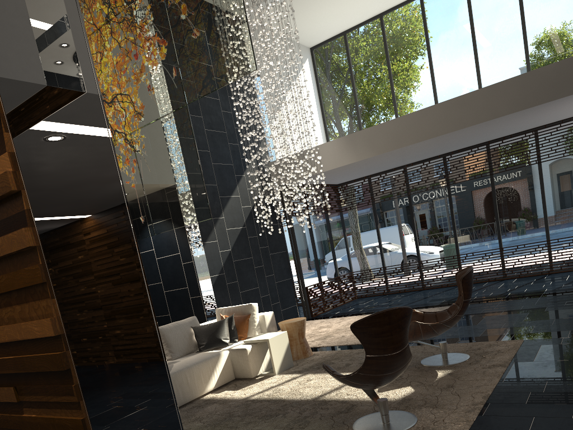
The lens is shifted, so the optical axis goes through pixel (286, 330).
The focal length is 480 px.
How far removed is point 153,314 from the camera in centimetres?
152

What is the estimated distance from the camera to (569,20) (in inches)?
334

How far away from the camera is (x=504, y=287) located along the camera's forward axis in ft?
29.8

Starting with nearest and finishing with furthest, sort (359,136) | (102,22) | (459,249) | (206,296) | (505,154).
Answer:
(102,22), (206,296), (359,136), (505,154), (459,249)

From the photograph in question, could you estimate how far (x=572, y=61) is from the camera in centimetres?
676

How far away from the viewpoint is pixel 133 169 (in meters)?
2.73

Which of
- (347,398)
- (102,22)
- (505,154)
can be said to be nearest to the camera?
(102,22)

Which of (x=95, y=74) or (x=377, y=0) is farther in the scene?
(x=377, y=0)

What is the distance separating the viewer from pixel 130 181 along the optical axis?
9.07ft

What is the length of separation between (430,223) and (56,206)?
33.8ft

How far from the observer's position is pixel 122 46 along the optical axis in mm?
2555

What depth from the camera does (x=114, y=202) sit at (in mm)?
1436

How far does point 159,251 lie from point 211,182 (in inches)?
57.1

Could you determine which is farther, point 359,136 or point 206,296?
point 359,136

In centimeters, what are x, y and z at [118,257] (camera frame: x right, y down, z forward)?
(-50, -22, 143)

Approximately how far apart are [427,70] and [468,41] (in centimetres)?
89

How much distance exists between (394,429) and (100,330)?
2.61 m

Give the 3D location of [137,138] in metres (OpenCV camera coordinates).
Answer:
(-0.82, -1.06, 2.65)

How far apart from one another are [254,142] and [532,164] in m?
5.40

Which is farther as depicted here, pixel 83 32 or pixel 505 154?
pixel 505 154

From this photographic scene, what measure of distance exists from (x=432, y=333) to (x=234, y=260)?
4530 millimetres

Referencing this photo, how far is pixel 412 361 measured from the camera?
5251 mm

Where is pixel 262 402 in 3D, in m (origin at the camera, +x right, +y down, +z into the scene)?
(-0.24, 0.72, 4.85)
